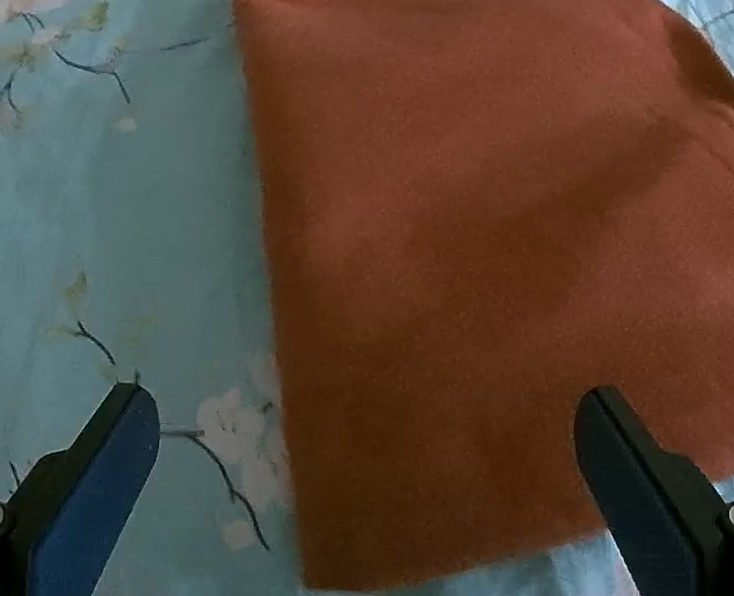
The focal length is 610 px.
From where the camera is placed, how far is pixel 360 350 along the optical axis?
195mm

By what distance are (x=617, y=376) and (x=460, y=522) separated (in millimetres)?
67

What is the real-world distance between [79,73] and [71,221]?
11.2 cm

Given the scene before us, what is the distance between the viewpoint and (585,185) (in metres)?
0.219

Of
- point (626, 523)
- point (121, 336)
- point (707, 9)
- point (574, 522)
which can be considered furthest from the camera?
point (707, 9)

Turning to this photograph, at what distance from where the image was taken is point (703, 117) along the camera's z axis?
233mm

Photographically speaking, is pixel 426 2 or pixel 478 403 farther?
pixel 426 2

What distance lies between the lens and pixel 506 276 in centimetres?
20.3

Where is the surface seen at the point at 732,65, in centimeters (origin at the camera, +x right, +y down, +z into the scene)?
(22.0, -13.2, 30.2)

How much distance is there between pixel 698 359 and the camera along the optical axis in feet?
0.602

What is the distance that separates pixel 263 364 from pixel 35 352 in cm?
9.8

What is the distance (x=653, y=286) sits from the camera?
0.643ft

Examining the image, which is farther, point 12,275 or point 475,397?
point 12,275

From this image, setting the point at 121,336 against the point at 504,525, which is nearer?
the point at 504,525

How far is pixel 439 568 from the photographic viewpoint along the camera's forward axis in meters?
0.165

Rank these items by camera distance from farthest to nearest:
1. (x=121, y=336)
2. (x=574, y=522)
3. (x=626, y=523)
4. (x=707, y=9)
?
(x=707, y=9), (x=121, y=336), (x=574, y=522), (x=626, y=523)

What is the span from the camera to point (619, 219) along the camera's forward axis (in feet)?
0.688

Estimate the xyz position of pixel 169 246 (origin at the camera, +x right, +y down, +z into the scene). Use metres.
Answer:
(-0.083, -0.020, 0.249)

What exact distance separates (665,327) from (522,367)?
0.171 feet

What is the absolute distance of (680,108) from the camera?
238 millimetres

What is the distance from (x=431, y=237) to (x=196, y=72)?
17.6 centimetres

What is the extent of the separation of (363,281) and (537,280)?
58 millimetres

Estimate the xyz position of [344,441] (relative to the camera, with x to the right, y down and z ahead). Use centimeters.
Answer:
(-0.7, 4.4, 18.4)
